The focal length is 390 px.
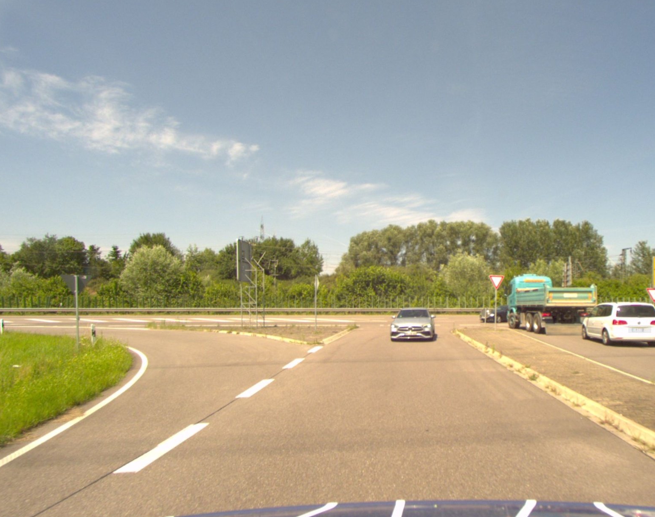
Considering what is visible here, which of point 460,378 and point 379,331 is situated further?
point 379,331

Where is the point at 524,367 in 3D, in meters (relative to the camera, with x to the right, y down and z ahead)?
(4.83, 2.63, 8.47)

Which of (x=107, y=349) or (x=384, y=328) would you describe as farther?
(x=384, y=328)

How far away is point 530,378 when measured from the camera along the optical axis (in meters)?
6.92

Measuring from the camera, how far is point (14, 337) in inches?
880

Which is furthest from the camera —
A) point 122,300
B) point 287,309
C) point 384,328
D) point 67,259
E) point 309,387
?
point 67,259

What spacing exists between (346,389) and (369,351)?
574cm

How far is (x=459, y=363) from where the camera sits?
33.2 feet

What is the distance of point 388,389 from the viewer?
725cm

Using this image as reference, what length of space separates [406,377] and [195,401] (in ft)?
14.1

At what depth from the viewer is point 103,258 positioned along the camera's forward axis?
8492 centimetres

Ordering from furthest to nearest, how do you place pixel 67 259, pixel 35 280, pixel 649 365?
pixel 67 259 → pixel 35 280 → pixel 649 365

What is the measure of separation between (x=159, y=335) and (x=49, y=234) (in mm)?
70270

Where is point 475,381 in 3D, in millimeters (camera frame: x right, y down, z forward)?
(3171, 2610, 7594)

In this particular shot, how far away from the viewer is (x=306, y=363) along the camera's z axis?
36.5 feet

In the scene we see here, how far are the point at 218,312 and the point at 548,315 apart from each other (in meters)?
35.2

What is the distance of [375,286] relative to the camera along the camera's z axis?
141 ft

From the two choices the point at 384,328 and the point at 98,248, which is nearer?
the point at 384,328

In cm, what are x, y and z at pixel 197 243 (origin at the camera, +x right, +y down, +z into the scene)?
(-2467, -241, 8438)

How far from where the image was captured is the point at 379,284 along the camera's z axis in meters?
42.8

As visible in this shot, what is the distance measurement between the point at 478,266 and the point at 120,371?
1522 inches

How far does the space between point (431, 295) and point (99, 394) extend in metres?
37.5

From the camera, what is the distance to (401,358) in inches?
454
